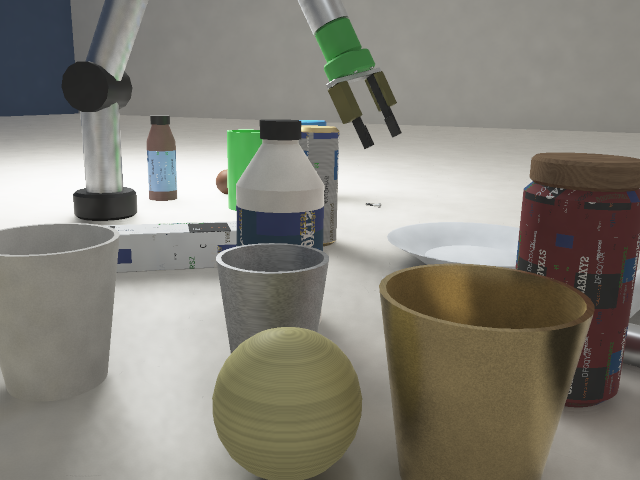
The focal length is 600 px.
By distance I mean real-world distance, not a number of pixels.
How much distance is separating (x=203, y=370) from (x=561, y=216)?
0.755 feet

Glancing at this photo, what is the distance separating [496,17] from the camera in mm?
3215

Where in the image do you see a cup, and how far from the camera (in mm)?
[477,373], 223 mm

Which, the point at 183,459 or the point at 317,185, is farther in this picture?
the point at 317,185

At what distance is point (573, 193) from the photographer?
314 millimetres

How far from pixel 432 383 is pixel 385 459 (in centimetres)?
7.6

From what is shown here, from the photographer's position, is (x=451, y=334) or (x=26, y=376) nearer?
(x=451, y=334)

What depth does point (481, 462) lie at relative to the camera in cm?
23.7

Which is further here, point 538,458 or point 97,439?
point 97,439

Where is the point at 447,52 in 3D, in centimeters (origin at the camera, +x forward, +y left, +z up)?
(332.6, -70.8, 104.1)

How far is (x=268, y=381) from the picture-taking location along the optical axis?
9.61 inches

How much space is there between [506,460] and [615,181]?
0.516 feet

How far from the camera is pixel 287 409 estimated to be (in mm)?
240

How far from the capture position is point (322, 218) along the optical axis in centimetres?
43.8

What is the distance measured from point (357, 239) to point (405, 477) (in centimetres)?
46.9

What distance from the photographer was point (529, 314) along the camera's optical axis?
0.285 m

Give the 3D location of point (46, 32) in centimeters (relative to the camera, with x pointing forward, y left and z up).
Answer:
(374.7, 171.2, 129.9)

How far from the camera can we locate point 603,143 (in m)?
2.366
